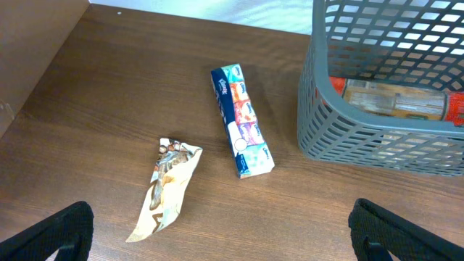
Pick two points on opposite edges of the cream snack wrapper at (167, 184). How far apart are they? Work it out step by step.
Physical size ≈ 18.3 cm
Opposite edges: (151, 234), (182, 143)
Size in the image = √((182 - 151)² + (234 - 143)²) = 96 px
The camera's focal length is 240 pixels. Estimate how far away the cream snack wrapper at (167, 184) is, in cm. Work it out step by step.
Distance from the camera = focal length × physical size / size in the image = 240 × 18.3 / 96 = 45.8 cm
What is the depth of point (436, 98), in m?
0.452
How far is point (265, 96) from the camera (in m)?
0.605
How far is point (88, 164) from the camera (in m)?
0.526
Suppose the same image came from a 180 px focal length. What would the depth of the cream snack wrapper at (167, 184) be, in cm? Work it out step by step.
Distance from the camera = focal length × physical size / size in the image = 180 × 18.3 / 96 = 34.3 cm
